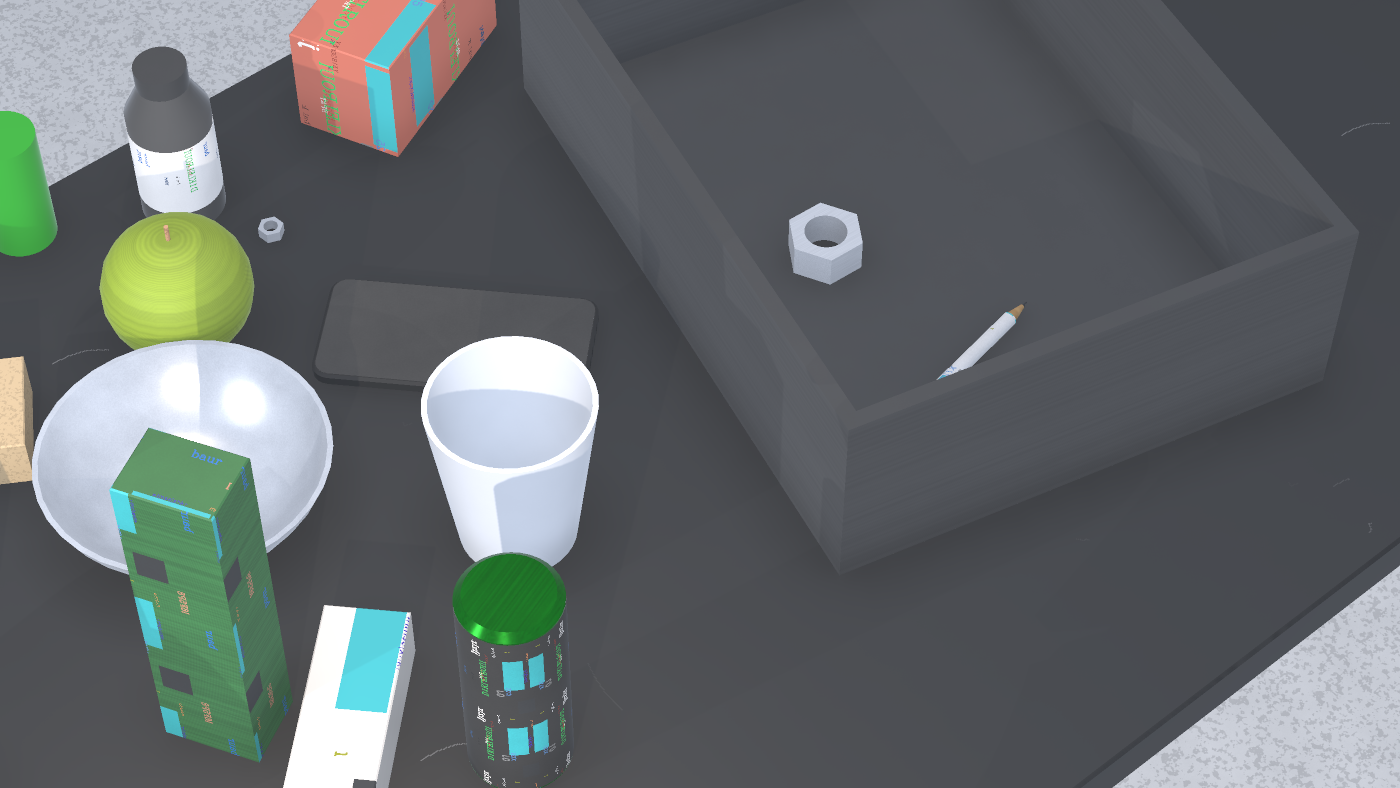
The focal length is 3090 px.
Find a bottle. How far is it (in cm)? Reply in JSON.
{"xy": [173, 138], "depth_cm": 170.3}
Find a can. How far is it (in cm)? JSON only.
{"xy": [514, 670], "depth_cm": 143.7}
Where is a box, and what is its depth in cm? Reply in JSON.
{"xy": [203, 592], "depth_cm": 142.8}
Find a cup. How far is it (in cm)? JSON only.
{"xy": [508, 428], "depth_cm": 161.5}
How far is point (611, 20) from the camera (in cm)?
181.4
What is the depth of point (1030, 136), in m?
1.807
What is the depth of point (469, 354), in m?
1.571
